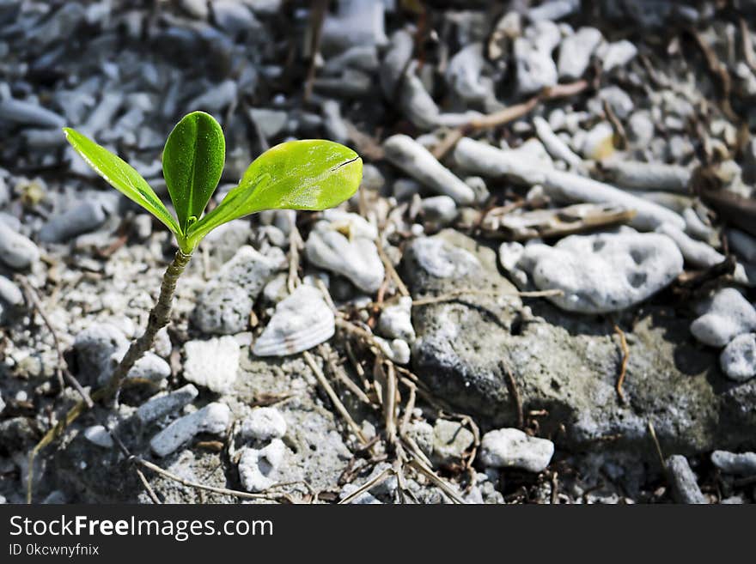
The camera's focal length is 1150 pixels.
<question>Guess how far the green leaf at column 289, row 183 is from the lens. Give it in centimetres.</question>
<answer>32.7 cm</answer>
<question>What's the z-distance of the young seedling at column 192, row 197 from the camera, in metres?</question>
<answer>0.331 m</answer>
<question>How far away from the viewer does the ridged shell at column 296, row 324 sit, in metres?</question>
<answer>0.406 m</answer>
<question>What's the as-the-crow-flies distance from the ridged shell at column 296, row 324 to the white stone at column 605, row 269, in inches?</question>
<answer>4.6 in</answer>
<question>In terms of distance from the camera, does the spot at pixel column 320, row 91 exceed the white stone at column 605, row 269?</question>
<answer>Yes</answer>
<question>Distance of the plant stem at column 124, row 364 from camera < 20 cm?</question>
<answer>No</answer>
